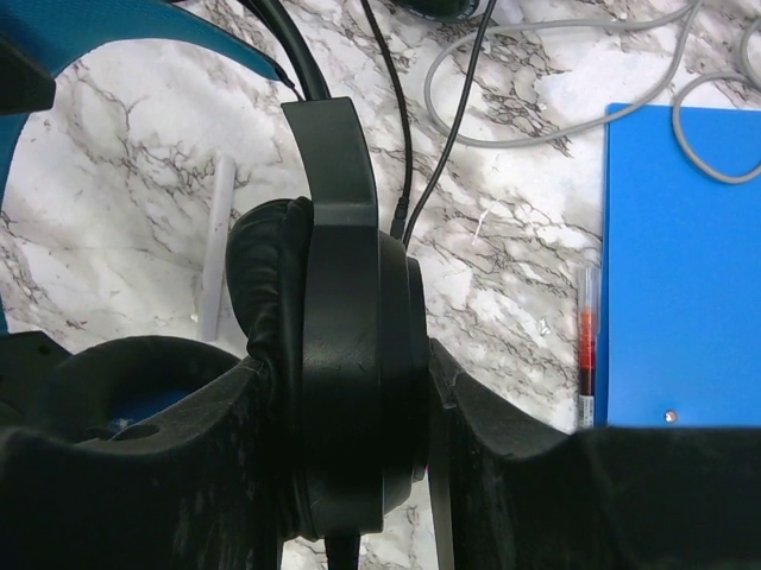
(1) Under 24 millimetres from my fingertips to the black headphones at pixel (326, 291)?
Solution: nope
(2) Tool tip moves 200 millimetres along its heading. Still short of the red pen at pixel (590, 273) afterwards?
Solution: nope
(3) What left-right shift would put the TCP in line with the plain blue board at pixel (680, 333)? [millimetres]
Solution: right by 195 millimetres
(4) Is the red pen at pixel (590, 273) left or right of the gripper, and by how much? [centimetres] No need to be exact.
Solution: right by 14 centimetres
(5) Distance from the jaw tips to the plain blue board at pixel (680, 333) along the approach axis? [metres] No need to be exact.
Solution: 0.09 metres
